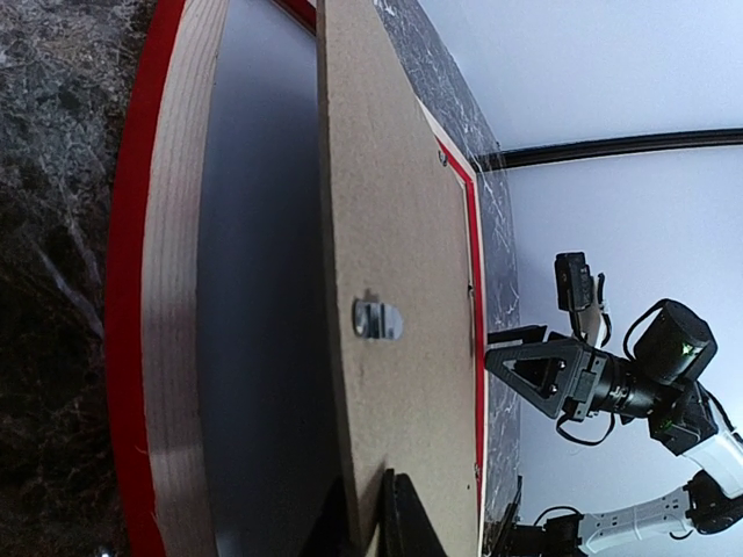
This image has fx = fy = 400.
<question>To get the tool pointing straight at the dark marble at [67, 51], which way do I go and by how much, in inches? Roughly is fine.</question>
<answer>left 3, then up 4</answer>
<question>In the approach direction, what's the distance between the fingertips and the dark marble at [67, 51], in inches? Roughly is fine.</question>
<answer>1</answer>
